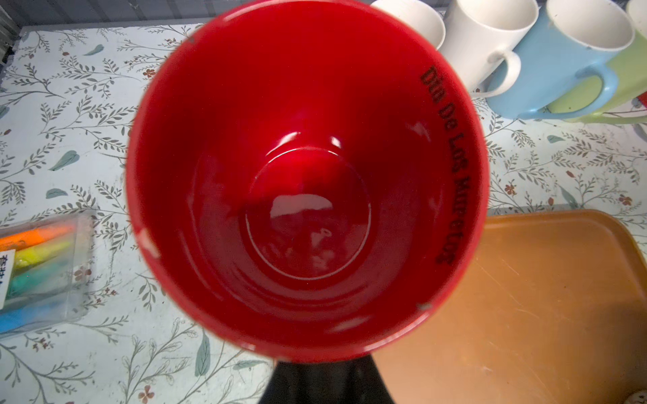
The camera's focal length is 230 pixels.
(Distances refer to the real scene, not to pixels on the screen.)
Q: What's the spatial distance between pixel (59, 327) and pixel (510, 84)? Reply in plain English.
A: roughly 48.2 centimetres
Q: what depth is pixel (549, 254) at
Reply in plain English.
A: Its depth is about 24.3 centimetres.
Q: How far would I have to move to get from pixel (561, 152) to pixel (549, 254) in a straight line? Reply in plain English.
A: Around 13.8 centimetres, point to point.
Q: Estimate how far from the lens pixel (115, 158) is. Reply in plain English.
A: Close to 26.9 centimetres.
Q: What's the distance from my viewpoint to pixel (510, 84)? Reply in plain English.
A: Pixel (510, 84) sits about 22.5 centimetres away.
